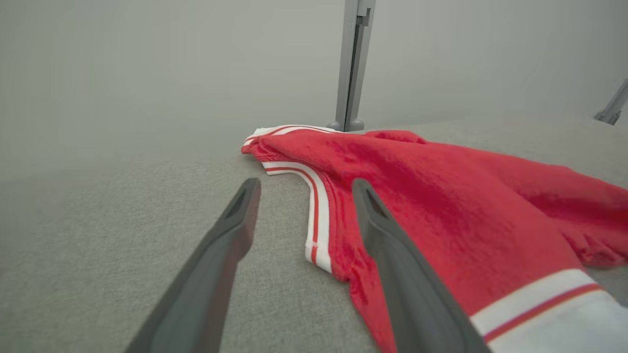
estimated 3D distance, the garment at (441, 206) to pixel (505, 162) (cm): 7
depth of pixel (76, 294) (cm): 15
deeper of pixel (505, 162) and pixel (288, 100): pixel (288, 100)
real distance pixel (411, 200) to pixel (104, 130) (cm): 64
estimated depth of the garment at (441, 206) (cm): 17
far object pixel (288, 261) vs pixel (104, 130): pixel (104, 130)
